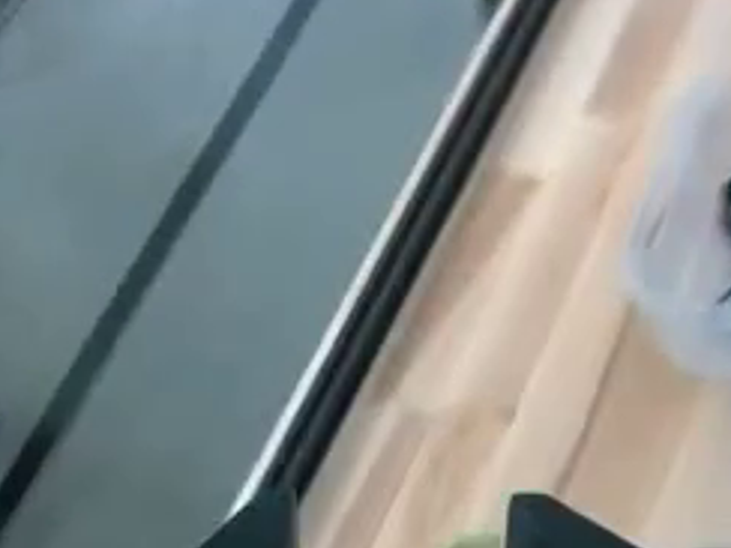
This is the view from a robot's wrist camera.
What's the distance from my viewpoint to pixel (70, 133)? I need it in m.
2.313 m
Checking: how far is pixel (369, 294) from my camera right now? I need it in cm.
57.3 cm
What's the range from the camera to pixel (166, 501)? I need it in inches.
65.9 in
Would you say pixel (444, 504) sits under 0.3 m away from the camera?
No
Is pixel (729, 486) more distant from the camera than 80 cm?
No
